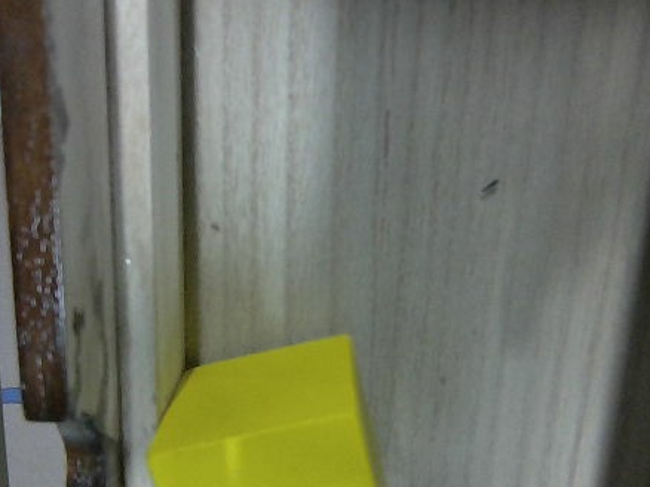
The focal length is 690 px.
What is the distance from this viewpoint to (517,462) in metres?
0.209

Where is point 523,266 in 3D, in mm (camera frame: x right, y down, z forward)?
(56, 7, 198)

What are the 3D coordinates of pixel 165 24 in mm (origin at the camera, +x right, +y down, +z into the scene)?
(-37, -51, 163)

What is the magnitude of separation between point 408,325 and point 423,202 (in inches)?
1.42

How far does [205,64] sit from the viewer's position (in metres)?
0.184

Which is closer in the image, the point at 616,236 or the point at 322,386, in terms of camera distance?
the point at 322,386

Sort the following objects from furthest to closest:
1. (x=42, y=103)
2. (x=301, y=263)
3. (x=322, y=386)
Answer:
(x=301, y=263), (x=322, y=386), (x=42, y=103)

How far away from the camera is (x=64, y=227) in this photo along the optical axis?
0.124 m

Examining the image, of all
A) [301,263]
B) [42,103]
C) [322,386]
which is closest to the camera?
[42,103]

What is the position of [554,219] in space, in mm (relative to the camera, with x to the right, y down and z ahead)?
(64, -7, 196)

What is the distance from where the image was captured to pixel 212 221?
191 millimetres

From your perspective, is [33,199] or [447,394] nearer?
[33,199]

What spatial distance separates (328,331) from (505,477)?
7.2 centimetres

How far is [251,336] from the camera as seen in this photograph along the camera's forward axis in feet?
0.651

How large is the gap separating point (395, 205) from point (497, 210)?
2.9 cm

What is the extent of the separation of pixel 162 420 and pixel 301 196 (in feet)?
0.232

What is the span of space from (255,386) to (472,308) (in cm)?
6.7

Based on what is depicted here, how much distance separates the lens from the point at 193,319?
196 millimetres

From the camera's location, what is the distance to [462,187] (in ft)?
0.635

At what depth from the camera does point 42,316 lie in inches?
4.90

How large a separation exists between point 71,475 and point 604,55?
17.0cm

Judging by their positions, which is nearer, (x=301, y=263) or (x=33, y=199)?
(x=33, y=199)

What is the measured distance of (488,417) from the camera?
206 millimetres
